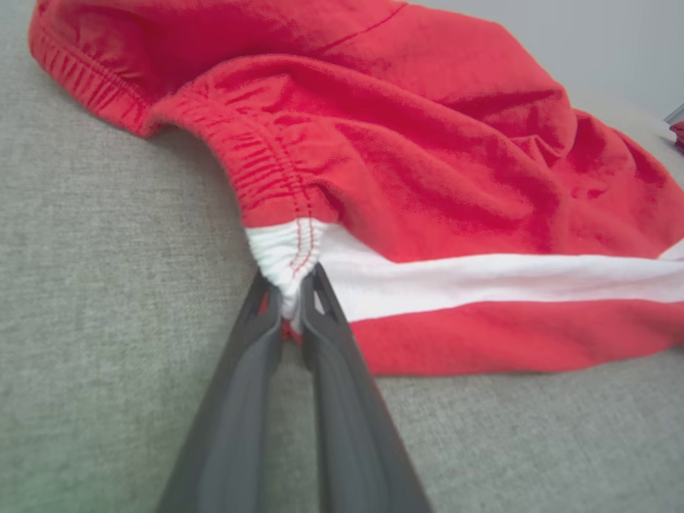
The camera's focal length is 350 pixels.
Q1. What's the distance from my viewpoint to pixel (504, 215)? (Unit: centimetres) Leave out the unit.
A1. 14.4

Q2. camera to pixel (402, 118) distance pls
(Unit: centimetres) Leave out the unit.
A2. 13.5

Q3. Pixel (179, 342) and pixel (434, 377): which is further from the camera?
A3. pixel (434, 377)

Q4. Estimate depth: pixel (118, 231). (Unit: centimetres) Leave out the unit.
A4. 10.0

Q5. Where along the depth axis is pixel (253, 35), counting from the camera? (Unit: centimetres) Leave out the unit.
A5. 11.3

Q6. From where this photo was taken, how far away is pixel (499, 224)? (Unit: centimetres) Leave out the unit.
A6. 14.5

